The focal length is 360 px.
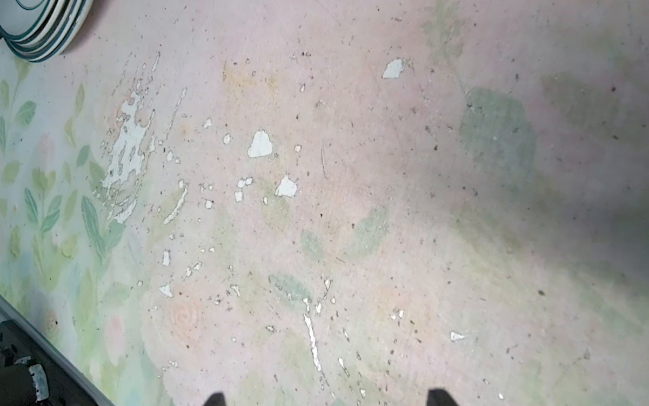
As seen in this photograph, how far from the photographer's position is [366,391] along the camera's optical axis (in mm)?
213

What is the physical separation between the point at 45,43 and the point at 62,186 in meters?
0.133

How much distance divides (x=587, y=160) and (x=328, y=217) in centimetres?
13.2

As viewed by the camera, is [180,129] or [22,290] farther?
[22,290]

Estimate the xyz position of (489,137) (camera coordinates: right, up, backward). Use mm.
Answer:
(82, 30, -181)

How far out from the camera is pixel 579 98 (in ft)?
0.534

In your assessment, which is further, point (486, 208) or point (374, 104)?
point (374, 104)

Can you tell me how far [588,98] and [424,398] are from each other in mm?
157

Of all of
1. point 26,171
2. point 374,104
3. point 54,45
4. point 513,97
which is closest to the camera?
point 513,97

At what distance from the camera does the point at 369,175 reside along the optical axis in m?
0.211

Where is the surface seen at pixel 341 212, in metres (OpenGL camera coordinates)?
(0.010, -0.005, -0.220)

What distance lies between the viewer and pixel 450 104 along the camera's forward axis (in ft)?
0.621

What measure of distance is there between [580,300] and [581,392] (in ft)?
0.123

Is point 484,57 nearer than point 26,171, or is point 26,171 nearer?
point 484,57

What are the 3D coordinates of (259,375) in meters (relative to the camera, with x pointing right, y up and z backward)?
(-0.045, -0.110, -0.251)

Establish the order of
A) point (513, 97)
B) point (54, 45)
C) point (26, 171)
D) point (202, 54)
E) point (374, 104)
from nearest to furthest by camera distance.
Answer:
1. point (513, 97)
2. point (374, 104)
3. point (202, 54)
4. point (54, 45)
5. point (26, 171)

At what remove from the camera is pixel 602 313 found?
0.159 m

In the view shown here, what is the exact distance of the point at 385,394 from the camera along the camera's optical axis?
207 mm

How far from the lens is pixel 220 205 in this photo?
0.880ft

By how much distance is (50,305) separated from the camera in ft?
1.290

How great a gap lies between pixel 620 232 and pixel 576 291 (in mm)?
29

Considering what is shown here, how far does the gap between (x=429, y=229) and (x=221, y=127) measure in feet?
0.541

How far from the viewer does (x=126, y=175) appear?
32.5 centimetres
